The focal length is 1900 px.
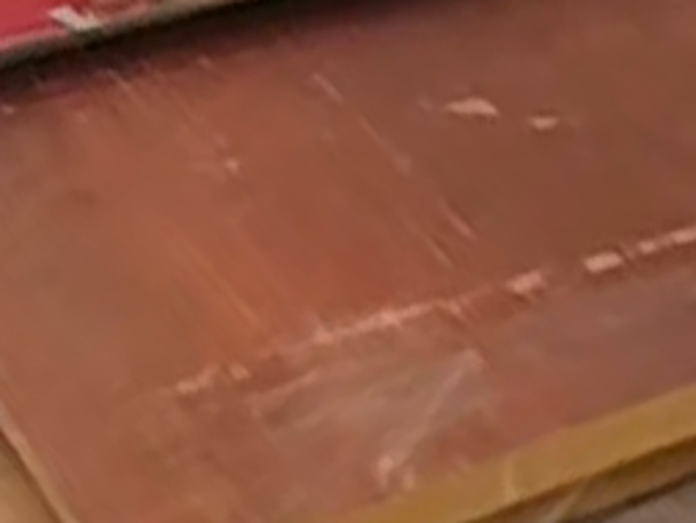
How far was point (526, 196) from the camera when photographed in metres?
0.601

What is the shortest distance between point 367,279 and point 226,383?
2.68 inches

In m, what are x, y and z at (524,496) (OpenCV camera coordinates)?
(0.045, 0.061, 0.497)

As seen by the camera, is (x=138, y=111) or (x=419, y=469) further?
(x=138, y=111)

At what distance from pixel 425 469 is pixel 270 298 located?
0.078 metres

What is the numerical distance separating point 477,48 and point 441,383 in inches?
7.23

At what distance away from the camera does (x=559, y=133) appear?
2.082 feet

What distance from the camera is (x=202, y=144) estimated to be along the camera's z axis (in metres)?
0.604

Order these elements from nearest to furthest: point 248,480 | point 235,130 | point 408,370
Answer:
point 248,480 < point 408,370 < point 235,130

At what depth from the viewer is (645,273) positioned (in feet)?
1.885

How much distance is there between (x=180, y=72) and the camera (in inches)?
24.86

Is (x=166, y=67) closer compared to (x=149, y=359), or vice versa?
(x=149, y=359)

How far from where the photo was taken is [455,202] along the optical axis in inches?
23.42

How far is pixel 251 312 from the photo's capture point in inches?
21.06

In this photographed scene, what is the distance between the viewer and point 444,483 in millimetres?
493

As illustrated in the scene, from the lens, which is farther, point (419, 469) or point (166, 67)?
point (166, 67)

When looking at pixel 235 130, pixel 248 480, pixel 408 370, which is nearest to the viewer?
pixel 248 480

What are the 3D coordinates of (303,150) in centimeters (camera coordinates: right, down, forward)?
(-1.4, -3.6, 60.5)

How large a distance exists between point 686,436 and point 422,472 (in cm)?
8.0

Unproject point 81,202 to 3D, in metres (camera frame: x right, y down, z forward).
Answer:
(-0.081, -0.018, 0.571)

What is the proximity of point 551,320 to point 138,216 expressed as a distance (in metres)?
0.126

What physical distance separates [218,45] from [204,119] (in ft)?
0.132

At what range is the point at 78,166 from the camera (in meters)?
0.587
